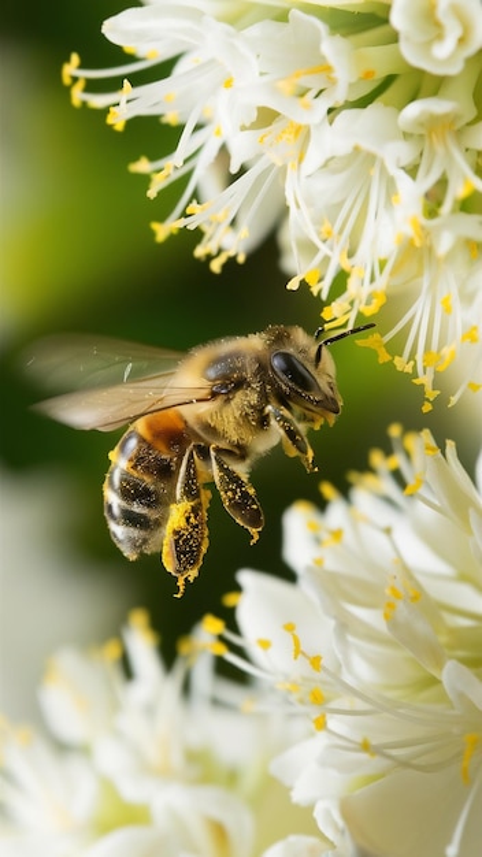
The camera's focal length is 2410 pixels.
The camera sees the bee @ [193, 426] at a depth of 9.9 cm.
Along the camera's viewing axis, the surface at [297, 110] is 8.9 cm out.
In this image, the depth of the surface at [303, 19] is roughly 8.8 cm.
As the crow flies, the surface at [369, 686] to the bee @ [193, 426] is 1.3 cm.
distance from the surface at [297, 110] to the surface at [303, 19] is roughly 0.3 cm
